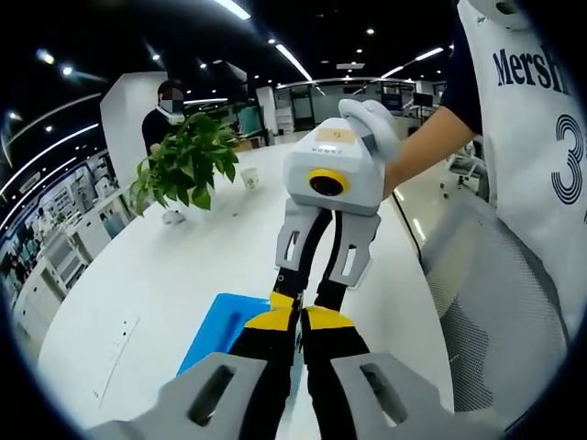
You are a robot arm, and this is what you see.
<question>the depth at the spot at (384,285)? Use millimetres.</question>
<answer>Depth: 303 mm.</answer>
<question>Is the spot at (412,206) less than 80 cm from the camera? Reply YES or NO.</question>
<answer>NO</answer>
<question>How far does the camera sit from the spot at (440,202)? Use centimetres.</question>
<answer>About 189.8 cm.</answer>
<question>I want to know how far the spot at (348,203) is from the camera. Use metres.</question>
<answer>The camera is 0.145 m from the spot at (348,203).</answer>
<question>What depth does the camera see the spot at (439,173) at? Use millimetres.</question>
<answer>Looks like 2603 mm.</answer>
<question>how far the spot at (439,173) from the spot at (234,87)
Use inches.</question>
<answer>Straight line: 129.2 in.</answer>
